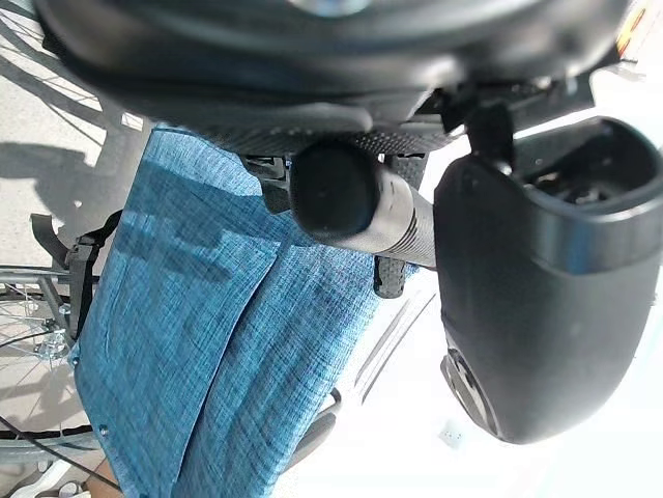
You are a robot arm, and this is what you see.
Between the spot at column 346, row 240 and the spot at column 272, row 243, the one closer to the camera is the spot at column 346, row 240.
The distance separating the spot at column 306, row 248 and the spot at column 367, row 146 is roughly 193 mm.
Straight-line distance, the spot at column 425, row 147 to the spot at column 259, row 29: 46 mm.
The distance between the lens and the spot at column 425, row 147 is 77 mm.
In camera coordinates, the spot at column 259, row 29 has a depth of 43 mm.
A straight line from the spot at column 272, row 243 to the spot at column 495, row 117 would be 240 mm long.
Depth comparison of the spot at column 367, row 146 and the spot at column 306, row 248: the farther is the spot at column 306, row 248.
